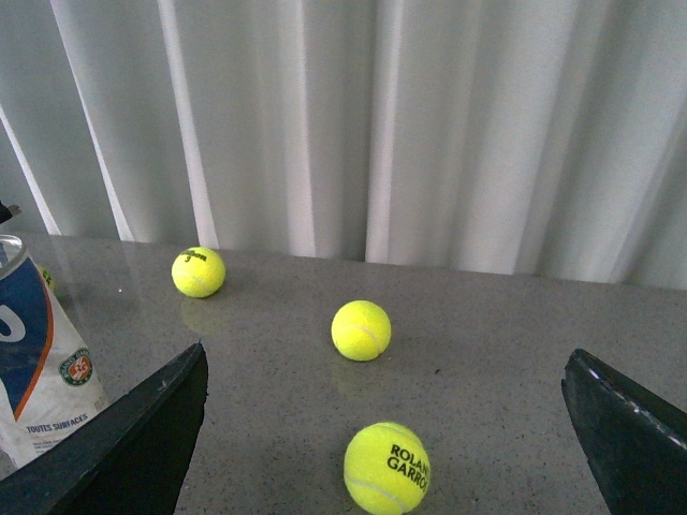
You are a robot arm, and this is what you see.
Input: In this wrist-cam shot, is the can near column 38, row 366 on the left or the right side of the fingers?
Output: Left, as far as I can tell.
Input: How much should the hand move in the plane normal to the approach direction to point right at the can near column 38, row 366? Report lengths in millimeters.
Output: The gripper should go 187 millimeters left and 107 millimeters down.
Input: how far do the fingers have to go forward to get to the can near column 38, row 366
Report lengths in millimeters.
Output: About 108 millimeters.
